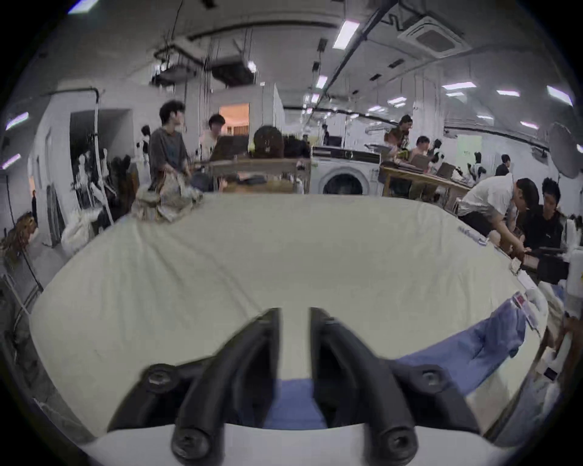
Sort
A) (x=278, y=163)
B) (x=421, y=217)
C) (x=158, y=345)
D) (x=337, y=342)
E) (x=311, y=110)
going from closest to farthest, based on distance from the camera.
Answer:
(x=337, y=342) < (x=158, y=345) < (x=421, y=217) < (x=278, y=163) < (x=311, y=110)

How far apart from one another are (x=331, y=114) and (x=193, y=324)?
325.47 inches

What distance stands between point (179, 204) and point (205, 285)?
0.500 meters

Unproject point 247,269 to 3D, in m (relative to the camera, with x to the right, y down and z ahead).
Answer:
(-0.102, 0.081, 0.379)

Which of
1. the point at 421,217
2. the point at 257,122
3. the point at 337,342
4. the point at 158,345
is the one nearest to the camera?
the point at 337,342

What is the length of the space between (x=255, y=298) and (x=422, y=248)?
53.2 centimetres

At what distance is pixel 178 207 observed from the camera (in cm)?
64.2

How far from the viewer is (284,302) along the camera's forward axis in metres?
0.305

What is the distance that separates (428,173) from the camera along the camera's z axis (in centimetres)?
154.9

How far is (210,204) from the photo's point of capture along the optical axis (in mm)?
768

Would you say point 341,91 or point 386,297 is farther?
point 341,91

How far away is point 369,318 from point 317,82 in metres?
7.594

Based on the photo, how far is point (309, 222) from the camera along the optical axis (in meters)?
0.620

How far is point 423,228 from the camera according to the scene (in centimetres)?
59.7

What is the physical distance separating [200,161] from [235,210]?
32.27 inches

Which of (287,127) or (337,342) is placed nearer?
(337,342)

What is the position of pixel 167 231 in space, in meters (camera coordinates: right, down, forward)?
(-0.440, -0.008, 0.513)

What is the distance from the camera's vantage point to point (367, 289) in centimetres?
33.0

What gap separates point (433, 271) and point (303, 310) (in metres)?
0.380

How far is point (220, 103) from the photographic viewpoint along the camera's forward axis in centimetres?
455.4

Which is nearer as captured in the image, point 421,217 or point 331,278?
point 331,278

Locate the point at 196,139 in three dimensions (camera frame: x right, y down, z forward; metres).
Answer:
(-3.128, -3.102, 4.564)

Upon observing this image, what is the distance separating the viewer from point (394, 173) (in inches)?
49.48
